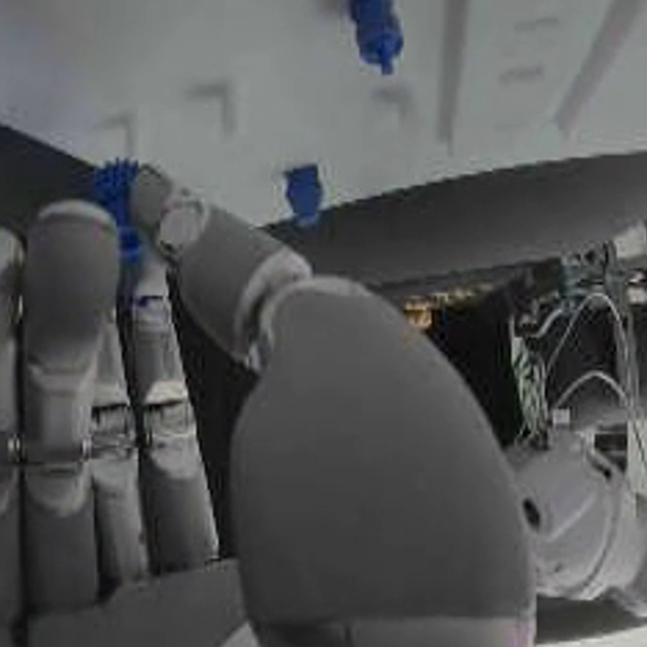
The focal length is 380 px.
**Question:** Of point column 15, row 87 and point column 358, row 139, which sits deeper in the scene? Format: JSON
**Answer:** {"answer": "point column 358, row 139"}

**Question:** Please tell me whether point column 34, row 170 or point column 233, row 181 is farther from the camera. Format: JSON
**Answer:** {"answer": "point column 233, row 181"}

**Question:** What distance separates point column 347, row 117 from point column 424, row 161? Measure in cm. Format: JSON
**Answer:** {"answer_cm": 7.2}

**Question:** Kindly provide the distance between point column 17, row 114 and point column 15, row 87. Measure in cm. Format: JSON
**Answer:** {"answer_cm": 1.6}

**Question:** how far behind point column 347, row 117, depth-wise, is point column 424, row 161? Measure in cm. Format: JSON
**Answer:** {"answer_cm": 5.3}

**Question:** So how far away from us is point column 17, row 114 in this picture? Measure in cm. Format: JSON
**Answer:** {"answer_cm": 9.8}

